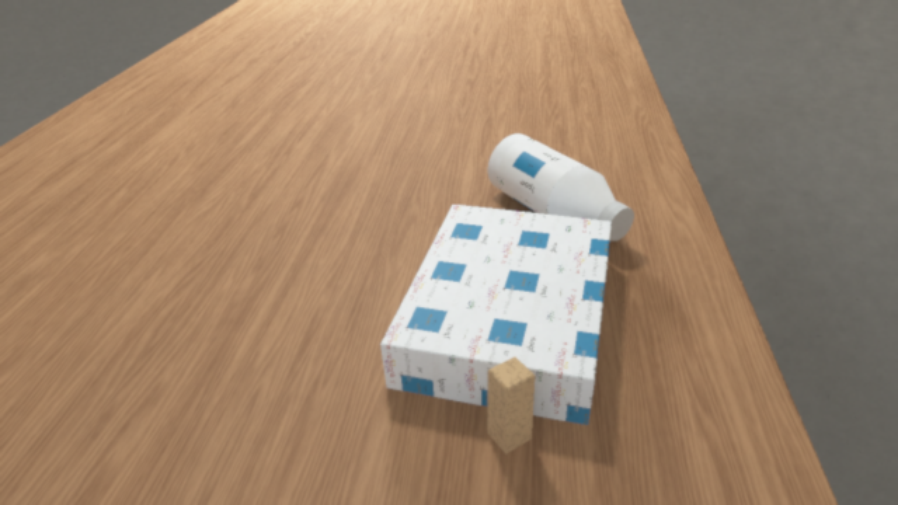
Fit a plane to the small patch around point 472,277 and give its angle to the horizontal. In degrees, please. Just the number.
0

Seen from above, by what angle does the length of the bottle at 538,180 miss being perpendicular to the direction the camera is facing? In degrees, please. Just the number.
56

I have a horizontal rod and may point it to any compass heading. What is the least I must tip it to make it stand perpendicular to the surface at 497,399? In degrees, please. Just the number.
0

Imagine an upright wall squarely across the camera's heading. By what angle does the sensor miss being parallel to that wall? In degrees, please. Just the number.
35

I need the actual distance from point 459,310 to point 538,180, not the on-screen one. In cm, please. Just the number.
18

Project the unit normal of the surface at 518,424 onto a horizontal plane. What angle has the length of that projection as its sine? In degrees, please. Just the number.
90

